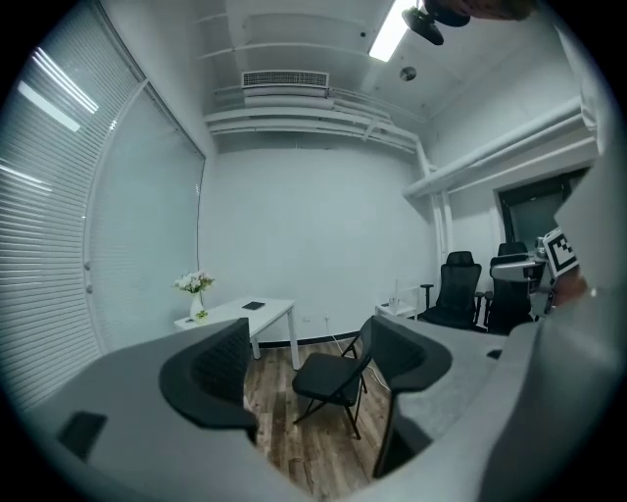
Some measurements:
[request] what depth is the chair located at (328,377) at
Spell it out.
[reply] Seventy-six centimetres
[request] what depth is pixel (375,181) at
Spell it out.
[reply] Two hundred four centimetres
[request] what depth is pixel (366,262) at
Spell it out.
[reply] One hundred ninety-two centimetres
